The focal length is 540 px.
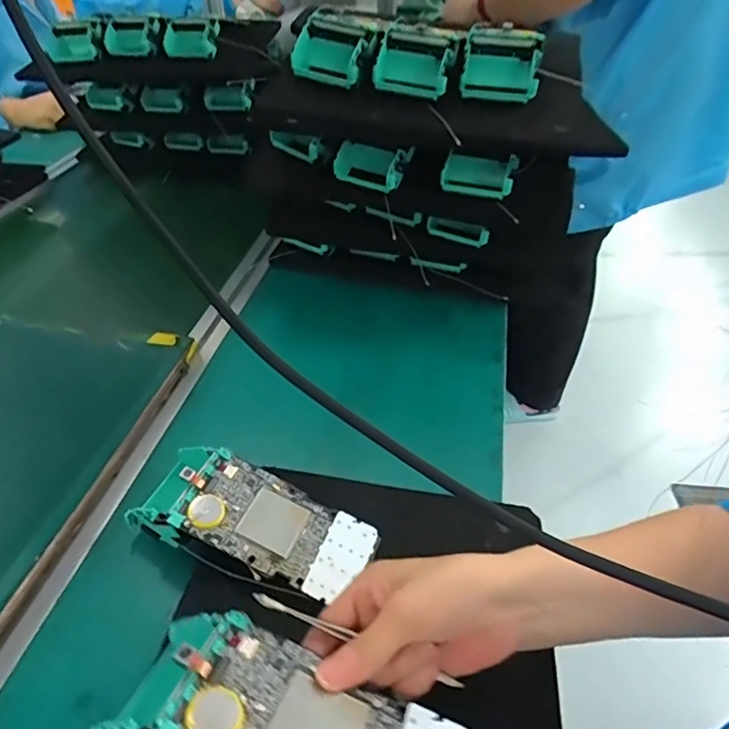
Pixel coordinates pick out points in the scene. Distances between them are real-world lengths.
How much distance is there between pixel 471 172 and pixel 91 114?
2.350 ft

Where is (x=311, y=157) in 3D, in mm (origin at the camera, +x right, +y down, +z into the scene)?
(-57, -225, 590)

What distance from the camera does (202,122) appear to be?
2.898 ft

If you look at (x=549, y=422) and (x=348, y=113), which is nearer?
(x=348, y=113)

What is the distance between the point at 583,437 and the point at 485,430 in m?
1.267

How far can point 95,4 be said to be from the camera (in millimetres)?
1687

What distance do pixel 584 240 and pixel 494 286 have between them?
0.672 meters

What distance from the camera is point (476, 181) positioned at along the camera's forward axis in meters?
0.564

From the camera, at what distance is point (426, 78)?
52.4 cm

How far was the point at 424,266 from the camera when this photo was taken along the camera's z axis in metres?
0.668

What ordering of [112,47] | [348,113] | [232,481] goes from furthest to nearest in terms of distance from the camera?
1. [112,47]
2. [348,113]
3. [232,481]

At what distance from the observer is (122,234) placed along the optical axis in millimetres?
1061

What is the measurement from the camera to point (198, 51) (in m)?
0.800

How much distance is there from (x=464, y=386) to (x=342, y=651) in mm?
334

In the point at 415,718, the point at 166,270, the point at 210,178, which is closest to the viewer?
the point at 415,718

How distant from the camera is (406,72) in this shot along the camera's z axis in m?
0.532

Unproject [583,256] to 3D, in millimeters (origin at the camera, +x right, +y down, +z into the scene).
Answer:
(504, -249, 1248)

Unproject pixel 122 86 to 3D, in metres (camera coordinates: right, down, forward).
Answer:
(-0.401, -0.462, 0.901)

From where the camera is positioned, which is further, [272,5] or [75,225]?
[272,5]

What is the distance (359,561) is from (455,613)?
12.1cm

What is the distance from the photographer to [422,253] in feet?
2.127

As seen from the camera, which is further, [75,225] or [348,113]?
[75,225]

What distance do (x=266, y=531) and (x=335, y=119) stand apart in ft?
1.220
